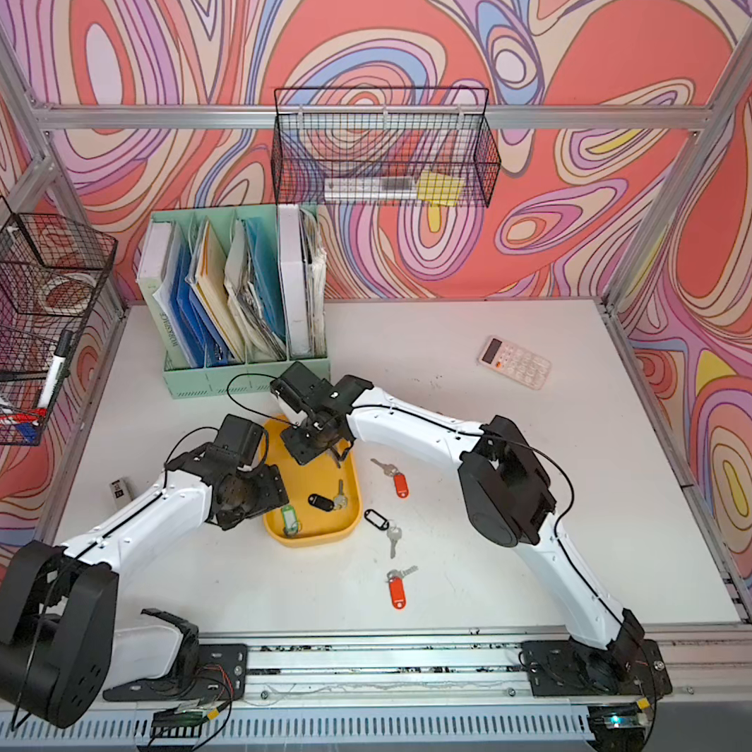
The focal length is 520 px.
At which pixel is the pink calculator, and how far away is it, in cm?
(515, 363), 109.8 cm
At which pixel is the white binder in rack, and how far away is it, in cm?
(293, 280), 95.4 cm
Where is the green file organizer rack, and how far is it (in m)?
(234, 296), 0.937 m
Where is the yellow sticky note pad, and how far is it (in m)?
(433, 187), 0.931 m
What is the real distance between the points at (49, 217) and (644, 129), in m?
1.055
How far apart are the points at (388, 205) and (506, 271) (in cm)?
33.3
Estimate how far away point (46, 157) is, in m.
0.941
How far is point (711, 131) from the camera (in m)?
0.920
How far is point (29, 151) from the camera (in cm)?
93.0
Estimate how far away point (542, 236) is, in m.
1.140
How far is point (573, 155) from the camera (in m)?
1.000
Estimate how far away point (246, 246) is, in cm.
100.1
